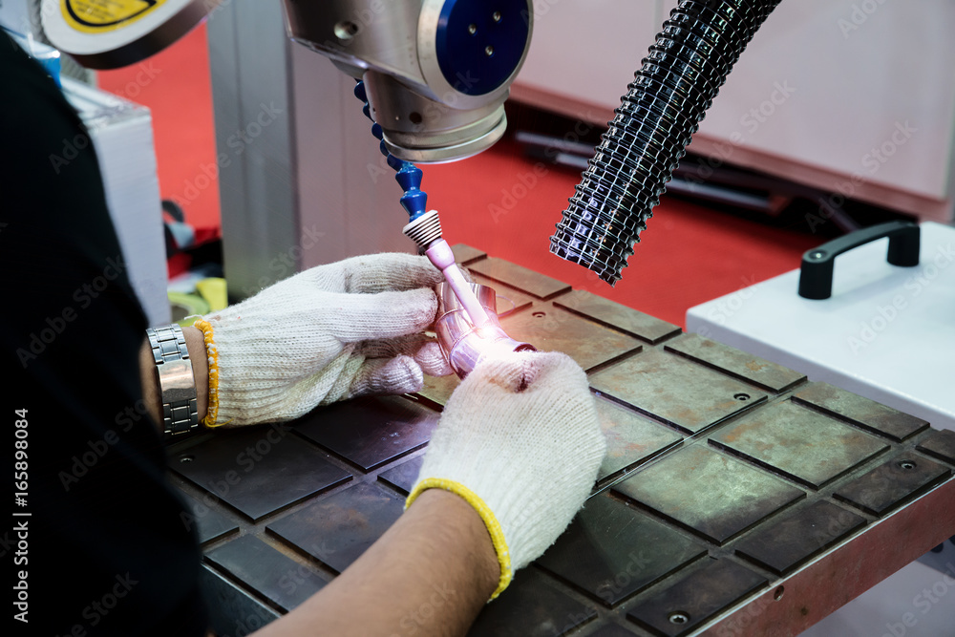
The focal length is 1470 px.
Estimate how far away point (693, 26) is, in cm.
89.0
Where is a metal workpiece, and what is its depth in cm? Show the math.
Pixel: (468, 333)
Edge pixels: (437, 286), (493, 353)
Span in the image = sqrt((493 - 437)^2 + (353 - 286)^2) = 87 px
Real span ≈ 6.0 cm
Depth = focal length * real span / span in the image = 1470 * 6.0 / 87 = 101.4 cm
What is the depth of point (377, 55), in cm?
79.0
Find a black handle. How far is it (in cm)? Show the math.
Pixel: (837, 246)
Edge pixels: (799, 277), (919, 230)
Span in the image = sqrt((919 - 799)^2 + (277 - 230)^2) = 129 px
Real span ≈ 11.1 cm
Depth = focal length * real span / span in the image = 1470 * 11.1 / 129 = 126.5 cm
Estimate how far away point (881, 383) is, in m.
1.14
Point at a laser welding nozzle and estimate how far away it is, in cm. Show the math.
Pixel: (445, 263)
Edge pixels: (417, 218), (484, 325)
Span in the image = sqrt((484 - 417)^2 + (325 - 218)^2) = 126 px
Real span ≈ 8.2 cm
Depth = focal length * real span / span in the image = 1470 * 8.2 / 126 = 95.7 cm
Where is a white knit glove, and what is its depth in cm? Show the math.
Pixel: (324, 339)
Edge pixels: (209, 381), (436, 299)
Span in the image = sqrt((436 - 209)^2 + (381 - 299)^2) = 241 px
Real span ≈ 17.2 cm
Depth = focal length * real span / span in the image = 1470 * 17.2 / 241 = 104.9 cm
